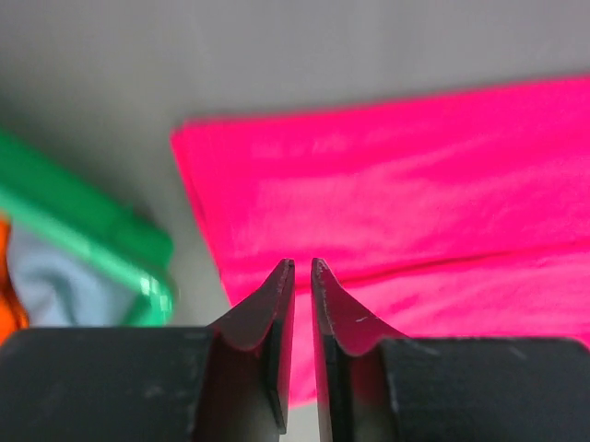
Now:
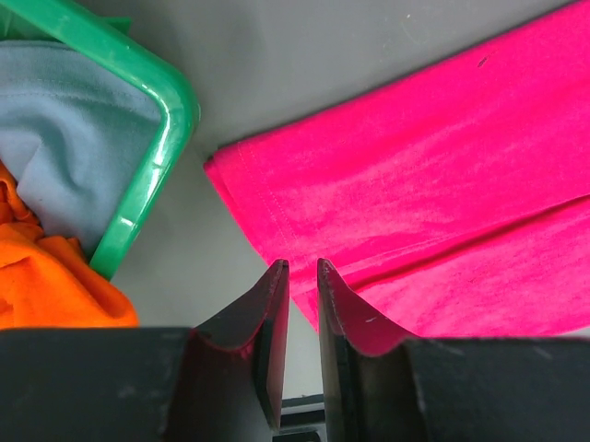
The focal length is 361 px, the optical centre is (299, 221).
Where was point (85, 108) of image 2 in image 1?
[89, 266]
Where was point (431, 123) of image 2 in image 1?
[359, 277]
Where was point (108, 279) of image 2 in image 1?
hidden
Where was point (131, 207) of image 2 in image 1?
hidden
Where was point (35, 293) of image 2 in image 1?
hidden
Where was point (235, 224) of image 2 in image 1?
hidden
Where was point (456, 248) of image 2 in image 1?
hidden
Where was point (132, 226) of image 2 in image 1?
hidden
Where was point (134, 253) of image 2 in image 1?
hidden
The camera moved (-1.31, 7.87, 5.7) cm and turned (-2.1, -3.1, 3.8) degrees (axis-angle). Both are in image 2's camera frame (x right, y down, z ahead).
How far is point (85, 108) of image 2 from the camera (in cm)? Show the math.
Match in image 1: (89, 266)
Lens distortion: small
Without the rotation = (89, 266) rotated by (2.1, 3.1, -3.8) degrees = (118, 264)
Shift in y = 264 - 108 = 156 px
Pixels from centre = 264 - 221 = 43 px
Depth = (focal length × move down - pixels from centre × move ahead) / shift = (361 × 7.87 - 43 × 5.7) / 156 = (2841.07 - 245.1) / 156 = 2595.97 / 156 = 16.6 cm
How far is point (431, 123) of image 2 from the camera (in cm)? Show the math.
Match in image 1: (359, 277)
Lens distortion: small
Without the rotation = (359, 277) rotated by (2.1, 3.1, -3.8) degrees = (382, 259)
Shift in y = 259 - 123 = 136 px
Pixels from centre = 259 - 221 = 38 px
Depth = (focal length × move down - pixels from centre × move ahead) / shift = (361 × 7.87 - 38 × 5.7) / 136 = (2841.07 - 216.6) / 136 = 2624.47 / 136 = 19.3 cm
